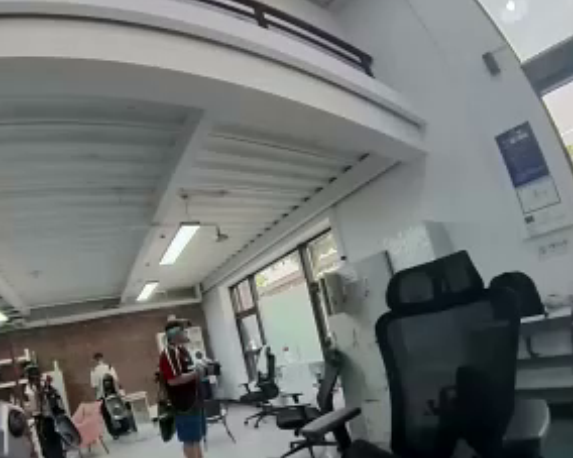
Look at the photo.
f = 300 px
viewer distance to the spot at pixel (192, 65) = 157.5 cm
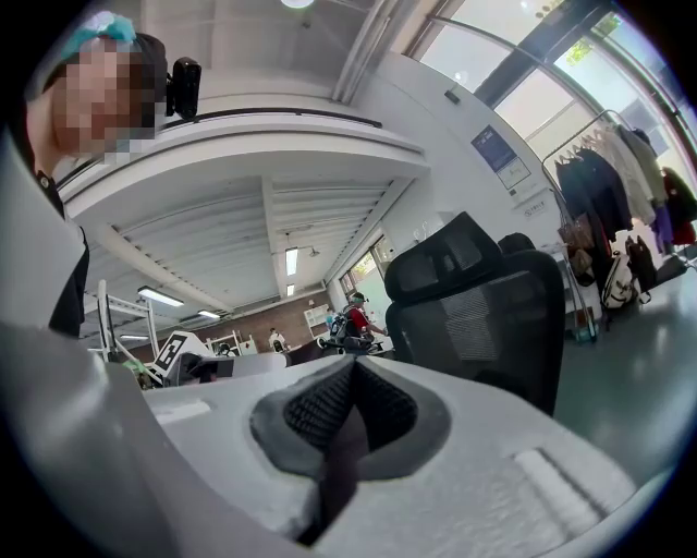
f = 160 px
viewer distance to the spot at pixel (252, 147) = 102.0 cm
